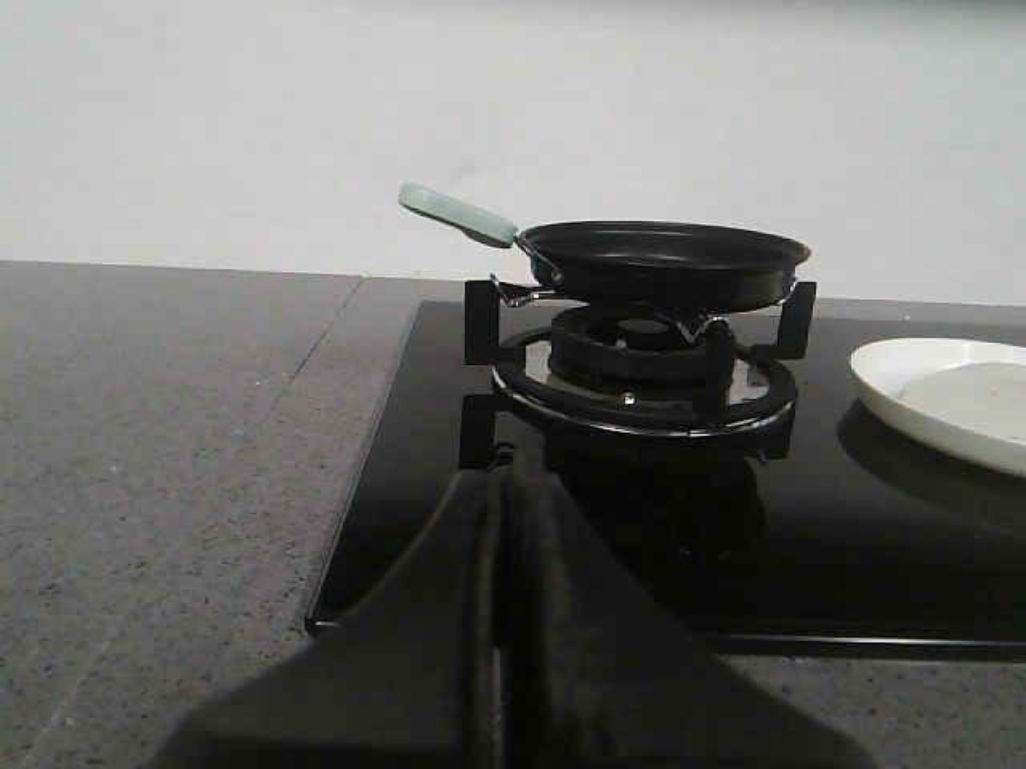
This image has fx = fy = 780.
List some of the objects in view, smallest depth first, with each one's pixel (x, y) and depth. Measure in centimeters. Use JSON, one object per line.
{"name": "black frying pan", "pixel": [706, 300], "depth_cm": 37.4}
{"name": "white plate", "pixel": [880, 369], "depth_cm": 47.0}

